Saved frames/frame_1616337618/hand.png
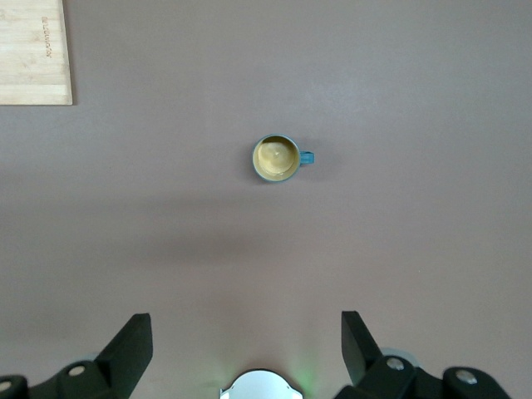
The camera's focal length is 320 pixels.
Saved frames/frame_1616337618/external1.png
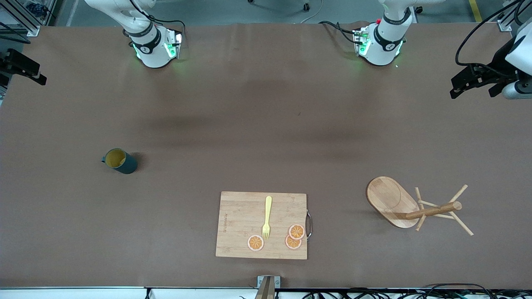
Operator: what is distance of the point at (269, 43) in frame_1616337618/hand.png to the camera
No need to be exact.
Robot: about 59 centimetres
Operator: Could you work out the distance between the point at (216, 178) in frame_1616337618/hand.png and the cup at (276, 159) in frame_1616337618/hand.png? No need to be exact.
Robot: about 12 centimetres
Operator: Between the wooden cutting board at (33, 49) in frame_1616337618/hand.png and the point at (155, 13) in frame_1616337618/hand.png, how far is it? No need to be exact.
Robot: about 24 centimetres
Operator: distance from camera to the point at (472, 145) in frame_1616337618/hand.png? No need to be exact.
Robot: about 61 centimetres
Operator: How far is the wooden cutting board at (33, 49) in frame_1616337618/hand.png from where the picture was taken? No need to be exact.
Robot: about 60 centimetres
